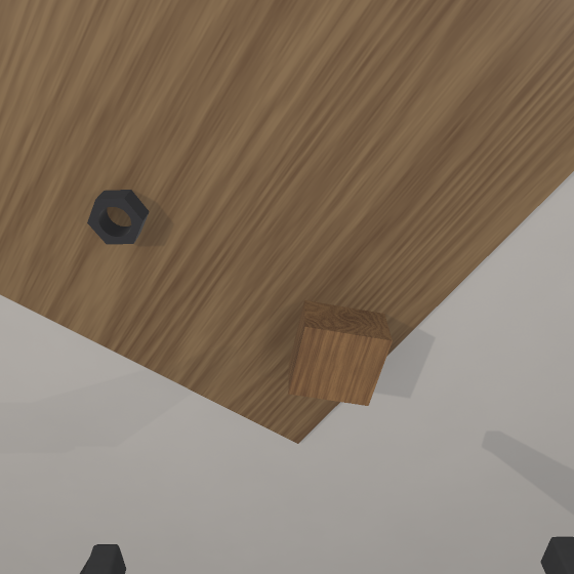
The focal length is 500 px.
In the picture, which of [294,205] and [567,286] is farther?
[567,286]

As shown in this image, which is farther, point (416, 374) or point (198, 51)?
point (416, 374)

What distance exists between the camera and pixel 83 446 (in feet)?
0.92

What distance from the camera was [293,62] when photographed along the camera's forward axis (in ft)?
0.58

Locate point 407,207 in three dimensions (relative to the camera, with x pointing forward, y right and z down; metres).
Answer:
(0.204, 0.049, -0.032)

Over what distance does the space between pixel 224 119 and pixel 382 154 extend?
2.41 inches

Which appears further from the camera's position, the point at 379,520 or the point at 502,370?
the point at 379,520

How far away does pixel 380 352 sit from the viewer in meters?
0.21

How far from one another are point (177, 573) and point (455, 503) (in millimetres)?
190

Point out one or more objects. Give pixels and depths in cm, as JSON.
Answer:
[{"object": "nut", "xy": [110, 227], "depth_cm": 20.5}]

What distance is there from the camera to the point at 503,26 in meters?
0.17

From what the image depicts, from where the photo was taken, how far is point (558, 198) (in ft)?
0.67

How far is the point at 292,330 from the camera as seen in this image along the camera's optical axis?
23.6cm

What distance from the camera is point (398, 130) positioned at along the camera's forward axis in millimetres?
189

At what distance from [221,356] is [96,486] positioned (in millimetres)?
128

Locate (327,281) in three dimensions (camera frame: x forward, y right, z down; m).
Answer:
(0.222, 0.018, -0.002)

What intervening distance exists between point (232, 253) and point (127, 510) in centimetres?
19.2

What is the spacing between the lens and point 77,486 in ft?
0.97
